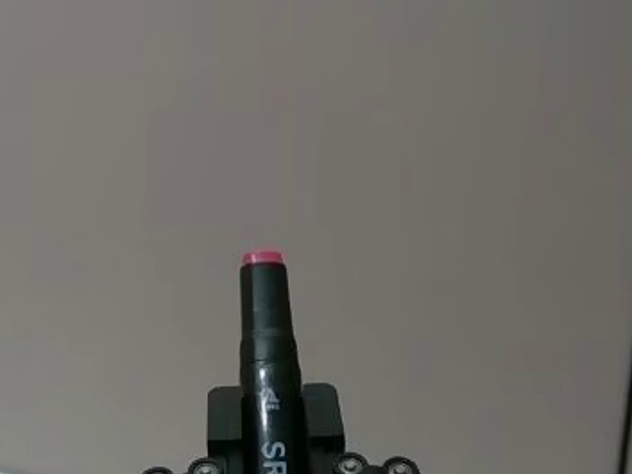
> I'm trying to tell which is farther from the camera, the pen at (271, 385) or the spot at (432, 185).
The spot at (432, 185).
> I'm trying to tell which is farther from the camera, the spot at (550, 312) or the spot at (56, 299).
The spot at (56, 299).
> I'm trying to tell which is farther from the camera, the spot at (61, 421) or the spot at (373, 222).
The spot at (61, 421).
